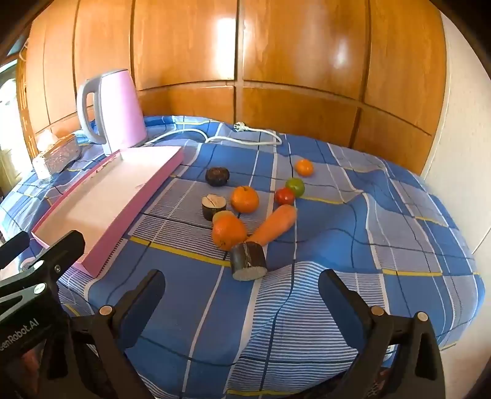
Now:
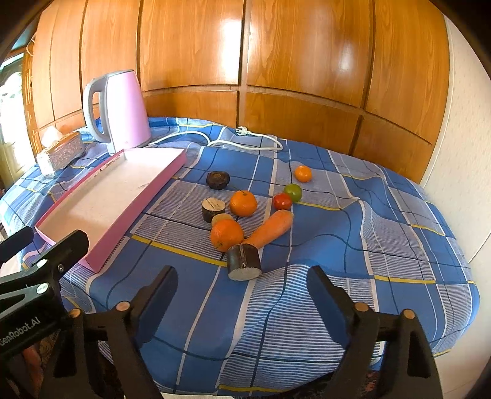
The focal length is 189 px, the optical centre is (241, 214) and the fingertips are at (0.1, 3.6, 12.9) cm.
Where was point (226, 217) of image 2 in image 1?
[227, 214]
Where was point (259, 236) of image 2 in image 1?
[262, 233]
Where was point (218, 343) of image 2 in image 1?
[225, 348]
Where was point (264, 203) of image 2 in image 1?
[266, 198]
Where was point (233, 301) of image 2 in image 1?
[239, 303]
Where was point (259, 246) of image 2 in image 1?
[264, 244]
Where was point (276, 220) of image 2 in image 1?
[279, 216]
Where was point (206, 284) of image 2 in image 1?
[209, 285]
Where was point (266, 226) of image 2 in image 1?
[269, 222]
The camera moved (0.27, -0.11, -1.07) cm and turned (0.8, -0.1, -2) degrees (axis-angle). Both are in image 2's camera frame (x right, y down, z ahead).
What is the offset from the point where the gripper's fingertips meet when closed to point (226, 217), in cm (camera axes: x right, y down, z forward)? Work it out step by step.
Match in image 1: (227, 214)
Lens distortion: small
Without the rotation = (227, 214) rotated by (-0.8, 0.1, 2) degrees = (227, 216)
Parallax in x = 227 - 226 = 1 px, too small to triangulate
Estimated depth ≈ 24.1 cm
Right of the camera = (x - centre x) × depth / focal length = (226 - 241) × 24.1 / 189 = -1.9 cm
Down from the camera = (y - centre y) × depth / focal length = (217 - 214) × 24.1 / 189 = 0.4 cm
Offset = (right, down, depth) - fingertips = (-1.9, 0.4, 24.1) - (0.1, 3.6, 12.9) = (-2.0, -3.2, 11.2) cm
Would closing now pinch that exact spot? no
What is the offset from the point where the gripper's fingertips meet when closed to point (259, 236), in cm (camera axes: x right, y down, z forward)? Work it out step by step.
Match in image 1: (262, 233)
Lens distortion: small
Without the rotation = (262, 233) rotated by (-0.8, 0.1, 2) degrees = (262, 236)
Parallax in x = 262 - 259 = 3 px, too small to triangulate
Estimated depth ≈ 22.3 cm
Right of the camera = (x - centre x) × depth / focal length = (259 - 241) × 22.3 / 189 = 2.1 cm
Down from the camera = (y - centre y) × depth / focal length = (236 - 214) × 22.3 / 189 = 2.6 cm
Offset = (right, down, depth) - fingertips = (2.1, 2.6, 22.3) - (0.1, 3.6, 12.9) = (2.0, -1.0, 9.4) cm
Would closing now pinch that exact spot? no
